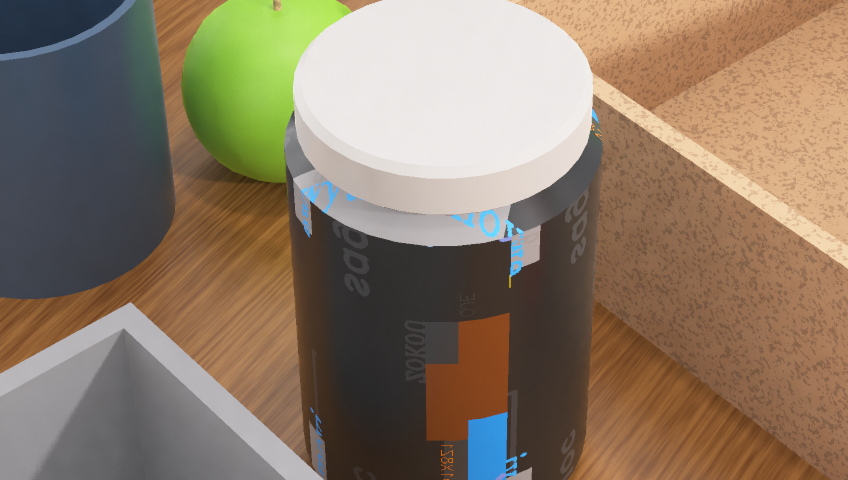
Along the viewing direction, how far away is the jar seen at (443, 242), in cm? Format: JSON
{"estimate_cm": 50.3}

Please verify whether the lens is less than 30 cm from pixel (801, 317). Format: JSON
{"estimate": false}

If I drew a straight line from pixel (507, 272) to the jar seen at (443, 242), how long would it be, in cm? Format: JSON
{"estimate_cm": 1.9}

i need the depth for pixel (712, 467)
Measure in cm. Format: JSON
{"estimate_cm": 59.6}

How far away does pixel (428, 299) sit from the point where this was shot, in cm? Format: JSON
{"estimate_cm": 51.5}

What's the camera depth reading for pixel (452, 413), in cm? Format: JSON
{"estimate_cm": 54.1}

